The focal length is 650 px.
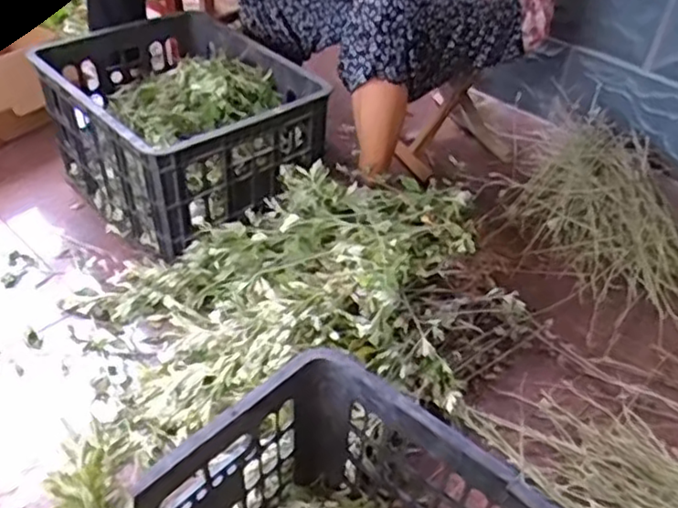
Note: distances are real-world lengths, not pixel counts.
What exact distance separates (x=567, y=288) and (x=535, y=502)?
710 millimetres

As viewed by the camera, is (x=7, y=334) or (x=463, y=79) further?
(x=463, y=79)

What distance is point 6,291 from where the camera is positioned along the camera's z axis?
3.792 feet

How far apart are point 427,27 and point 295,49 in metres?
0.528

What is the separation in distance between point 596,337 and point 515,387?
217 mm

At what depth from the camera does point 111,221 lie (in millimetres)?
1303

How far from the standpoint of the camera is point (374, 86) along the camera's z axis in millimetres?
1070

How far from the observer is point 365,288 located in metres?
0.990

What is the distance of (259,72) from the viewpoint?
137.0 cm

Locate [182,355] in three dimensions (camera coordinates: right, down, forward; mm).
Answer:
(-234, 152, 980)

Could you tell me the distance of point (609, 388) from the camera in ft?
3.350

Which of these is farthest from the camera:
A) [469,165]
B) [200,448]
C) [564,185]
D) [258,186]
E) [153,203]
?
[469,165]

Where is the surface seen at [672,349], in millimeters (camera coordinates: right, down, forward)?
(565, 162, 1090)

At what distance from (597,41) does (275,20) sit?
79.5cm

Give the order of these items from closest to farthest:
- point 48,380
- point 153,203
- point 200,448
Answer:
point 200,448
point 48,380
point 153,203

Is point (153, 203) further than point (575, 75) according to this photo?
No

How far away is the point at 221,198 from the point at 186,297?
0.628 ft

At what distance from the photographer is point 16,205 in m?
1.389

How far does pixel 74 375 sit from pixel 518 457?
2.200ft

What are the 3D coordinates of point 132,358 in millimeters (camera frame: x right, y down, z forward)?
(-326, 165, 1038)

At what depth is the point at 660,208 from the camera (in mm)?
1329

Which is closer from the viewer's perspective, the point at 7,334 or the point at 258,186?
the point at 7,334

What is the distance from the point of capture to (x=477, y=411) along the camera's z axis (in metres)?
0.972
